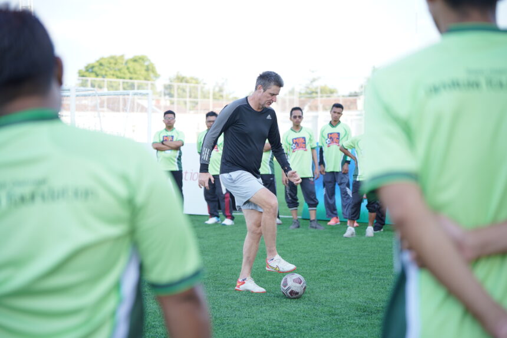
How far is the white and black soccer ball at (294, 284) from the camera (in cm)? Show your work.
Edges: (280, 286), (306, 286)
Physical span ~ 27.8 cm
Span in the image = 306 - 280 = 26 px
Focal length ~ 550 px
Distance = focal length * physical span / span in the image = 550 * 27.8 / 26 = 588.1 cm
